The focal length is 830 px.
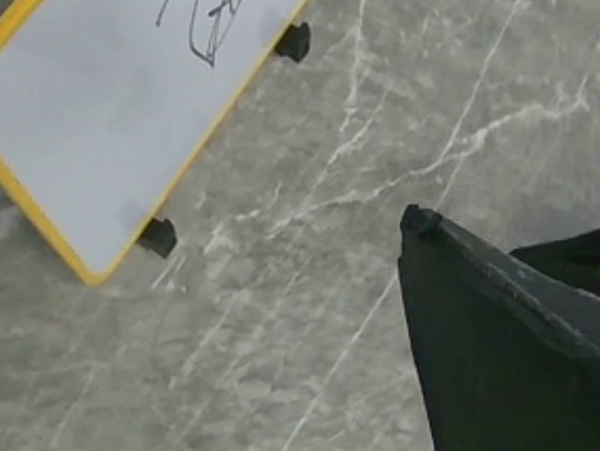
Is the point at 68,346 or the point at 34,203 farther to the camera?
the point at 68,346

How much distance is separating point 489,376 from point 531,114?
24.51 inches

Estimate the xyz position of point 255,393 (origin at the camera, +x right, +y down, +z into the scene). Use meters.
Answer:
(-0.030, 0.107, 0.549)

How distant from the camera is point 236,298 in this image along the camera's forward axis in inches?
20.73

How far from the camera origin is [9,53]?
0.836 ft

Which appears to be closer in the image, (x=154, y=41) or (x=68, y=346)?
(x=154, y=41)

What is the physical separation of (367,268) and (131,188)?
0.236m

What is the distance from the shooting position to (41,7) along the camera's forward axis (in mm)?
257

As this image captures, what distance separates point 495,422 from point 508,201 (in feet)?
1.983

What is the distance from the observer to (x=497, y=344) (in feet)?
0.349

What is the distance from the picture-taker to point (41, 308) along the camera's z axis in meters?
0.440

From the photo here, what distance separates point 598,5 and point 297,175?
0.368 m

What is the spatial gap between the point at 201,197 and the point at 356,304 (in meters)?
0.157

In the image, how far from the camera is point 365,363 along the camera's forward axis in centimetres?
61.1

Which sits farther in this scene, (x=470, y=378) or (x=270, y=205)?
(x=270, y=205)

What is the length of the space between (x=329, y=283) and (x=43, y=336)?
208 millimetres

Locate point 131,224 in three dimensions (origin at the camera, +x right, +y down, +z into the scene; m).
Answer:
(-0.089, -0.001, 0.432)

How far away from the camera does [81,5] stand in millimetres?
278

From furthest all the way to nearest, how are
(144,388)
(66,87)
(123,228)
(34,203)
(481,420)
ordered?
(144,388) > (123,228) > (34,203) > (66,87) > (481,420)

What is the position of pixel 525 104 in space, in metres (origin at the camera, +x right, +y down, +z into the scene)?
(0.182, -0.100, 0.691)

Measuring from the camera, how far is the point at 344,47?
1.821 ft

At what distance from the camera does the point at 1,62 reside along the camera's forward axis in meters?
0.253

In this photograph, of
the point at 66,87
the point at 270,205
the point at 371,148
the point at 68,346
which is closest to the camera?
the point at 66,87
